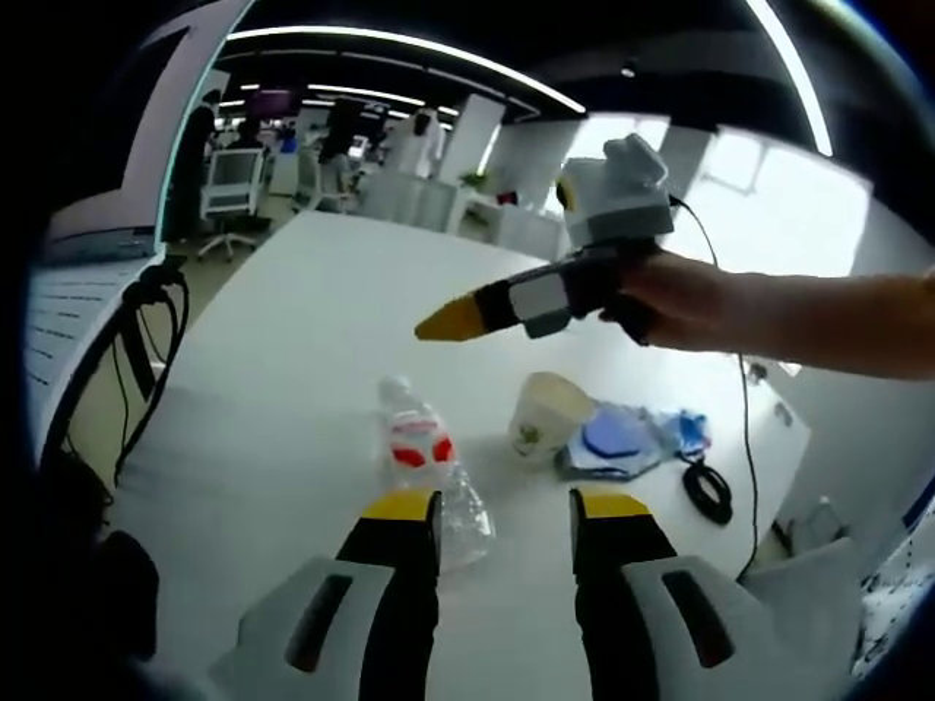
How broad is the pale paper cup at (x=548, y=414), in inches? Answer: 3 inches
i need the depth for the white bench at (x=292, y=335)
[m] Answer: 0.33 meters
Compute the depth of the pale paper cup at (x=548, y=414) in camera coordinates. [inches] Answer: 10 inches
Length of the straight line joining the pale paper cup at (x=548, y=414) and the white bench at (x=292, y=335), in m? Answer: 0.32 meters
